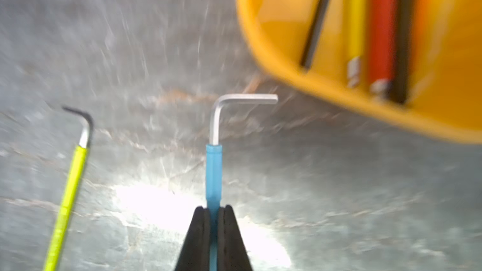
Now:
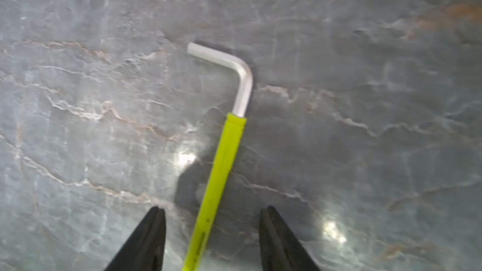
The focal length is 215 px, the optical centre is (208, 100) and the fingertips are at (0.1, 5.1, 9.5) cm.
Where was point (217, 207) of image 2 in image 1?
[73, 200]
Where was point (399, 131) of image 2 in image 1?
[158, 149]
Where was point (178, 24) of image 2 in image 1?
[54, 98]
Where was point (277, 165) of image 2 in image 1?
[106, 172]
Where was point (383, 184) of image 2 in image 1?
[153, 175]
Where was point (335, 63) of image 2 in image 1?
[130, 117]
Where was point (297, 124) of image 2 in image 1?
[114, 149]
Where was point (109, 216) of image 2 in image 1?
[9, 218]
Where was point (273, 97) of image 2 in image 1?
[102, 135]
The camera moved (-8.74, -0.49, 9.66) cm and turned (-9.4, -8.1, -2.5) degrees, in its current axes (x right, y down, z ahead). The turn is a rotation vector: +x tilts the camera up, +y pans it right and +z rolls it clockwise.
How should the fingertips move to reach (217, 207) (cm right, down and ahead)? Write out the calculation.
Same point in image 1: (73, 200)
Lens distortion: small
With the camera's turn undone = (73, 200) rotated by (9.4, 8.1, 2.5) degrees = (115, 150)
Shift in x = 115 - 217 = -102 px
Pixels from centre = 115 - 208 = -93 px
Depth = (focal length * move right - pixels from centre * move ahead) / shift = (215 * (-8.74) - (-93) * 9.66) / (-102) = (-1879.1 - (-898.38)) / (-102) = -980.72 / (-102) = 9.6 cm
Right of the camera ~ 0.4 cm
Down from the camera ~ 4.5 cm
Offset = (right, down, depth) - fingertips = (0.4, 4.5, 9.6) - (0.1, 5.1, 9.5) = (0.3, -0.6, 0.1) cm
Is that point where the fingertips would close? yes
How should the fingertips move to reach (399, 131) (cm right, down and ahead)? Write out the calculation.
Same point in image 1: (158, 149)
Lens distortion: small
With the camera's turn undone = (158, 149) rotated by (9.4, 8.1, 2.5) degrees = (189, 111)
Shift in x = 189 - 399 = -210 px
Pixels from centre = 189 - 208 = -19 px
Depth = (focal length * move right - pixels from centre * move ahead) / shift = (215 * (-8.74) - (-19) * 9.66) / (-210) = (-1879.1 - (-183.54)) / (-210) = -1695.56 / (-210) = 8.1 cm
Right of the camera = (x - centre x) * depth / focal length = (399 - 208) * 8.1 / 215 = 7.2 cm
Down from the camera = (y - centre y) * depth / focal length = (131 - 100) * 8.1 / 215 = 1.2 cm
Offset = (right, down, depth) - fingertips = (7.2, 1.2, 8.1) - (0.1, 5.1, 9.5) = (7.1, -3.9, -1.4) cm
Is that point where the fingertips would close? no
